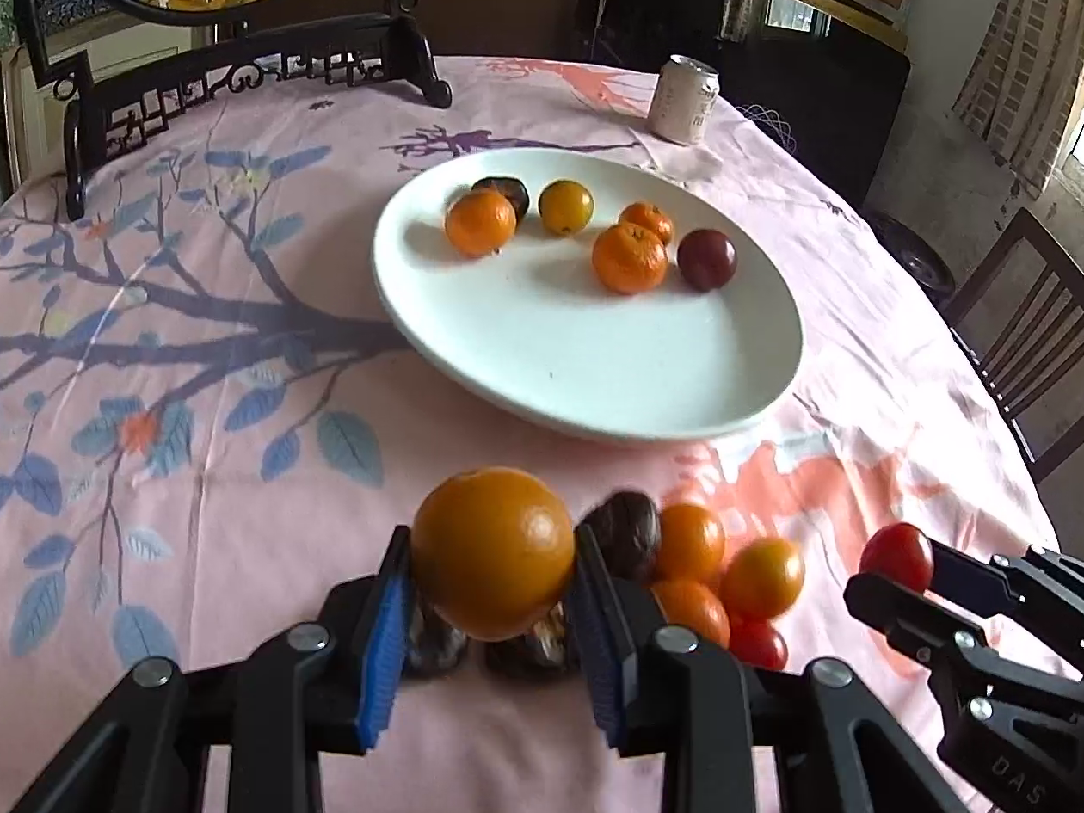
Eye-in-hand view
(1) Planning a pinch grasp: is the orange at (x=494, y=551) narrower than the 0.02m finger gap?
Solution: no
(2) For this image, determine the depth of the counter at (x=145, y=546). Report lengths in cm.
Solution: I'd estimate 19cm.
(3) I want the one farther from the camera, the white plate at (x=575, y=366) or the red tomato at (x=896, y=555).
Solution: the white plate
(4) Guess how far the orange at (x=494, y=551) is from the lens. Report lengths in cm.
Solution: Its depth is about 10cm.
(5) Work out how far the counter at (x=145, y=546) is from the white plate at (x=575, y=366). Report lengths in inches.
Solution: The distance is about 9in.
